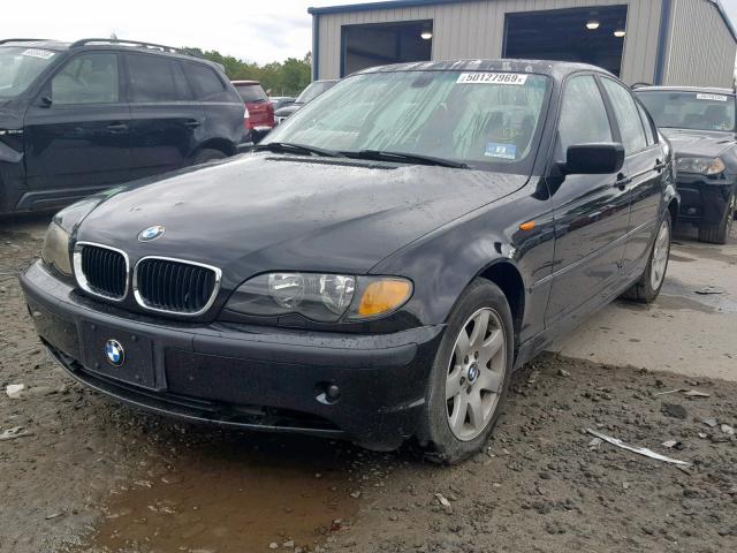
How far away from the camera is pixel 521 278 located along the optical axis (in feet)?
9.62

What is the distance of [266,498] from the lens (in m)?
2.51

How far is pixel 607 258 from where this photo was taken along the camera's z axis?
3.91 meters

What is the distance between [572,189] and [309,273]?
1.61 meters

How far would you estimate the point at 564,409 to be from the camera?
11.0ft

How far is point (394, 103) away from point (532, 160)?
844 millimetres

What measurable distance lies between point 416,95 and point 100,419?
215 cm

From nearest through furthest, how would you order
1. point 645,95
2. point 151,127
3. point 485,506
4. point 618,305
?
point 485,506 → point 618,305 → point 151,127 → point 645,95

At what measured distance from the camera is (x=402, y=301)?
2336mm

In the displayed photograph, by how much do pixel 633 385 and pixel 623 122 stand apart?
167cm

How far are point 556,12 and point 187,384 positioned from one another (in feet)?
59.8

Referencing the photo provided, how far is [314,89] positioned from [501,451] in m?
12.9

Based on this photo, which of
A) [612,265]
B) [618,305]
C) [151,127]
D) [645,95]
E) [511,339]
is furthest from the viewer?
[645,95]

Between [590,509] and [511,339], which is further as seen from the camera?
[511,339]

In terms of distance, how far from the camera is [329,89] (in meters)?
4.30

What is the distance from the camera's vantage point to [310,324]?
2303 millimetres

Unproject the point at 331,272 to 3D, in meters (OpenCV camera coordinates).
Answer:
(-0.12, -0.01, 2.34)

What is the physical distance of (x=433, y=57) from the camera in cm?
1934

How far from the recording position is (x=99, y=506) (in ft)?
7.94

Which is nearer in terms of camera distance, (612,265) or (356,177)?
(356,177)

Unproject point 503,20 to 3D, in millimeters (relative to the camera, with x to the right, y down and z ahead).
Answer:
(3476, -6582, 18672)

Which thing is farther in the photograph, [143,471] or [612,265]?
[612,265]

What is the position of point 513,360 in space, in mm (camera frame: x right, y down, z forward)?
(598, 345, 3006)
